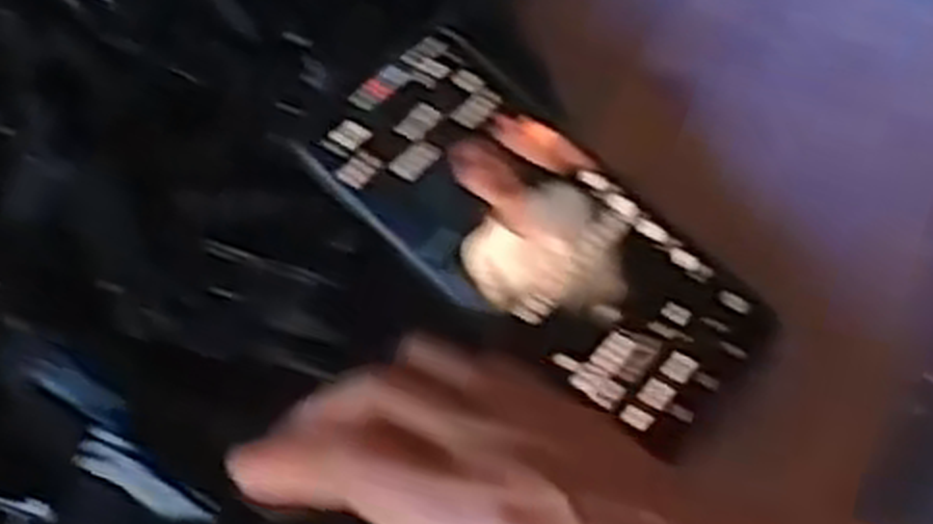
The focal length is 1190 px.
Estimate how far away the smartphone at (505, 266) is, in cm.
40.6
